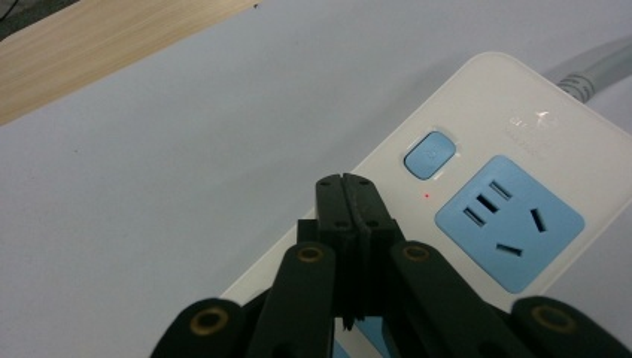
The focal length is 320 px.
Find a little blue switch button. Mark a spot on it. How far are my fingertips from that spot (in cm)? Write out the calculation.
Where the fingertips would meet: pixel (343, 200), depth: about 11.4 cm
Little blue switch button: pixel (428, 155), depth: about 11.5 cm
Ahead = object depth - fingertip depth = 11.5 - 11.4 = 0.1 cm
Right of the fingertips: about 3.0 cm
Down from the fingertips: about -1.6 cm
Straight-line distance = sqrt(ahead^2 + right^2 + down^2) = sqrt(0.1^2 + 3.0^2 + (-1.6)^2) = 3.4 cm
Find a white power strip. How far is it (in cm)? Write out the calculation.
Location: (498, 173)
Edge pixels: (428, 100), (582, 249)
Apparent size = sqrt((582 - 428)^2 + (249 - 100)^2) = 214 px
Real size: about 6.9 cm
Distance from the camera = focal length * real size / apparent size = 320 * 6.9 / 214 = 10.3 cm
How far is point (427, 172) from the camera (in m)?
0.114
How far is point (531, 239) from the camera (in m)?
0.102
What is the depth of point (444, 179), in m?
0.112
